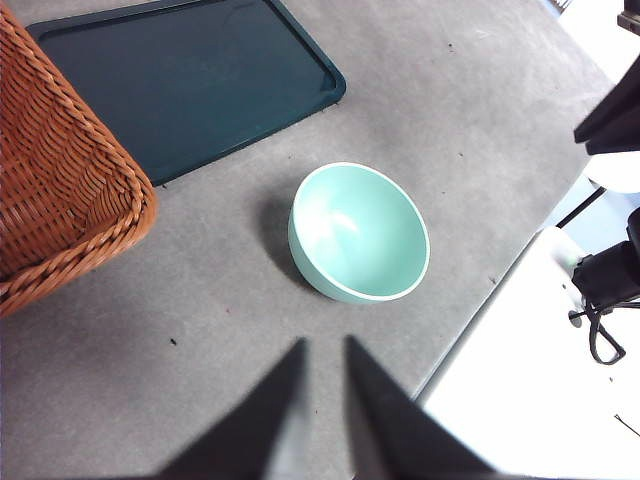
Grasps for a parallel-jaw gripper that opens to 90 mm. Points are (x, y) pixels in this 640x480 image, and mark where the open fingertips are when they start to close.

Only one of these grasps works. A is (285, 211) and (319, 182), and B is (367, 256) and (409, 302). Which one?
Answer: B

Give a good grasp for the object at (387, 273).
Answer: [[289, 174], [319, 215]]

